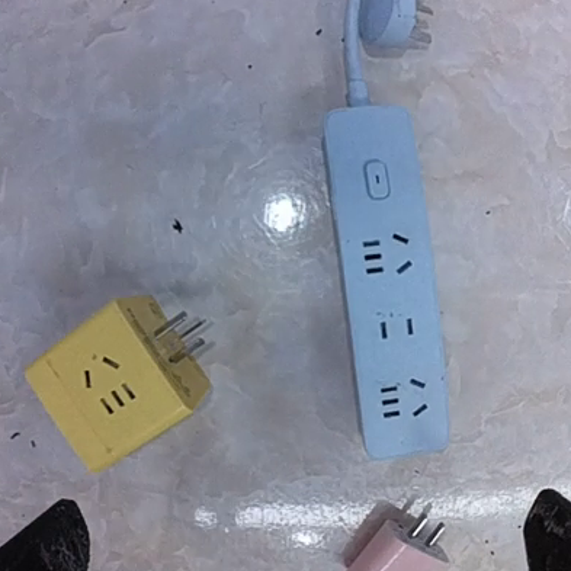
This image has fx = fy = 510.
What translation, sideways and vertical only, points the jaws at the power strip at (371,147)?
Right 3.4 cm, then up 3.7 cm.

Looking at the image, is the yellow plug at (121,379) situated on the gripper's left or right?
Left.

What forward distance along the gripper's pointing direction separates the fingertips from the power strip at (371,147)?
18.0 cm.

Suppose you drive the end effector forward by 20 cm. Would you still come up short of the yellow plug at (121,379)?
No.

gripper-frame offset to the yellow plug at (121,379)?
Left 7.6 cm, then down 4.4 cm, then forward 10.4 cm.

